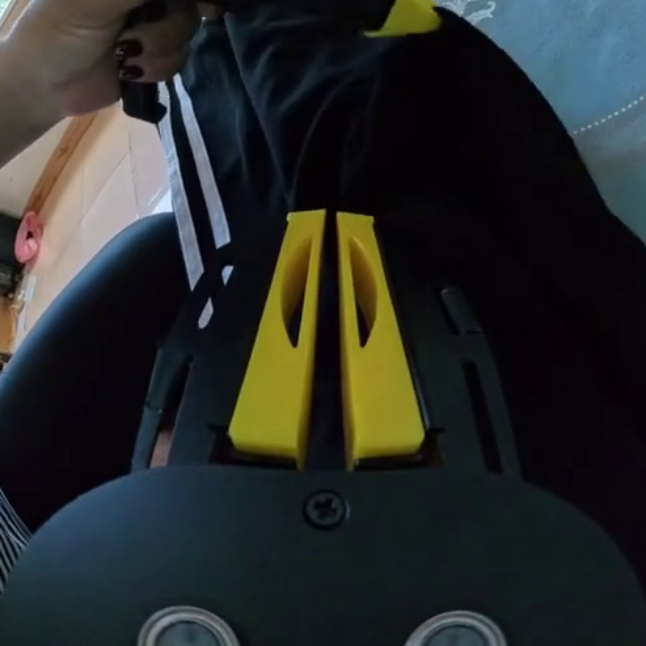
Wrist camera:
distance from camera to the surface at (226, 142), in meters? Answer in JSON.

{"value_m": 0.293}

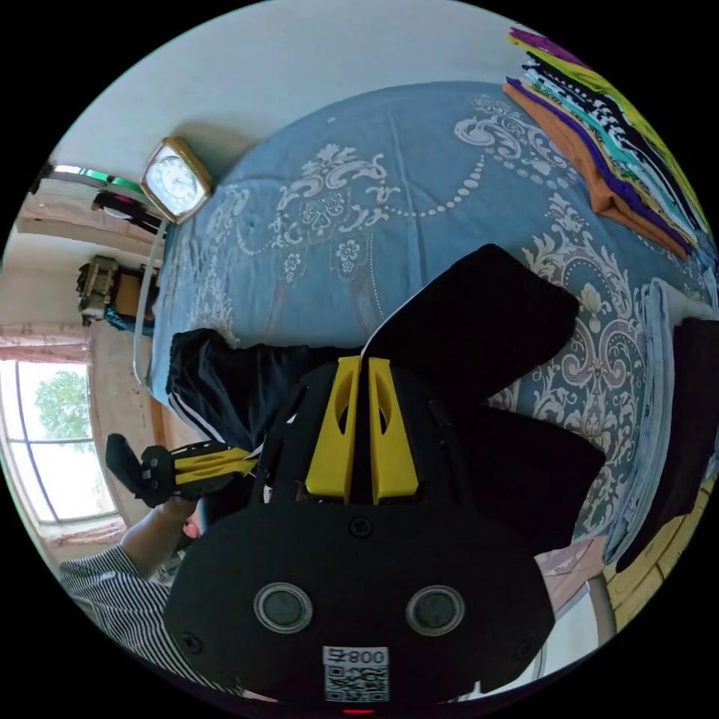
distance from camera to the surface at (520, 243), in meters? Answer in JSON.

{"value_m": 0.210}

